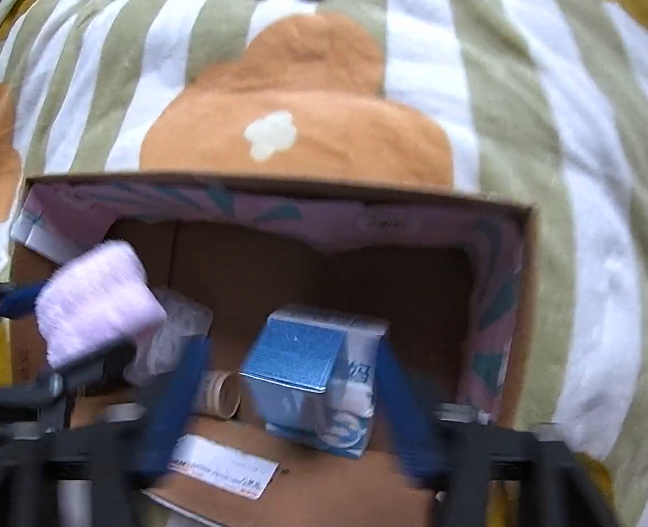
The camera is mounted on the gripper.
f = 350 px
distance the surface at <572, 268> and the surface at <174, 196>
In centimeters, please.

About 25.0 cm, straight-line.

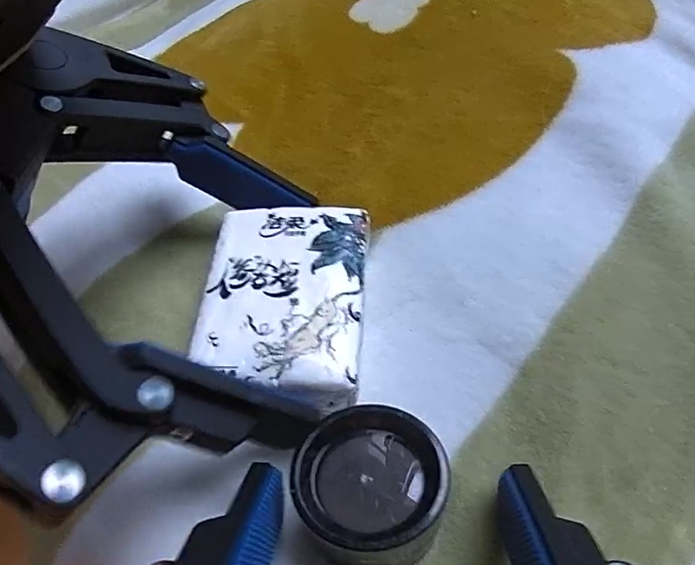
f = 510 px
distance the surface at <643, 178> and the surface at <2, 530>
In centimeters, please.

About 27.2 cm, straight-line.

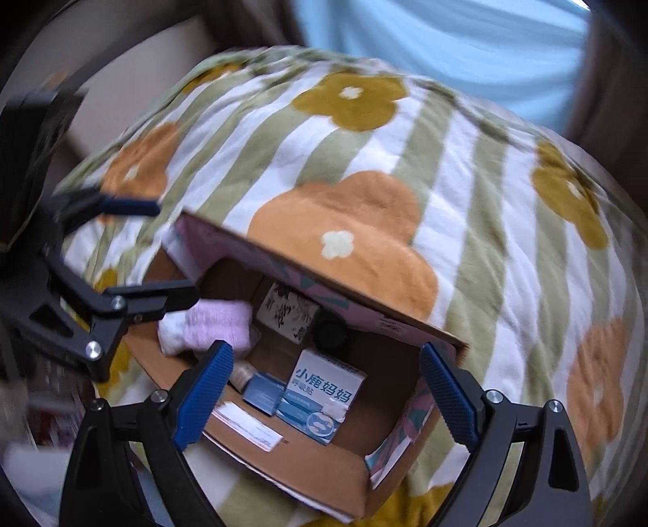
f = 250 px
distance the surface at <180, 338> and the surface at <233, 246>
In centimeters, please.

About 12.6 cm, straight-line.

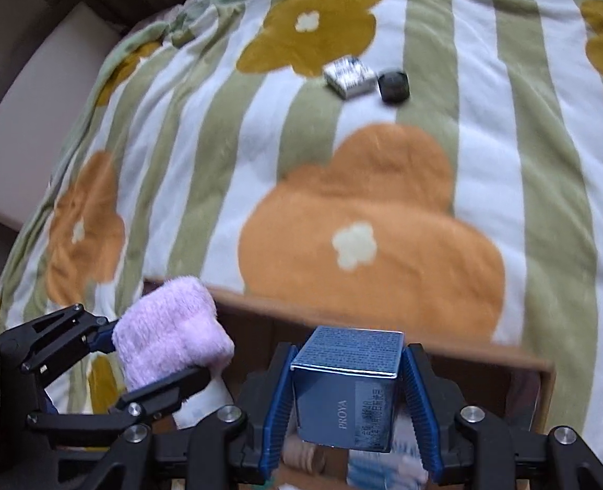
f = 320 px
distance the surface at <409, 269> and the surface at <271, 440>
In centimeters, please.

About 22.7 cm, straight-line.

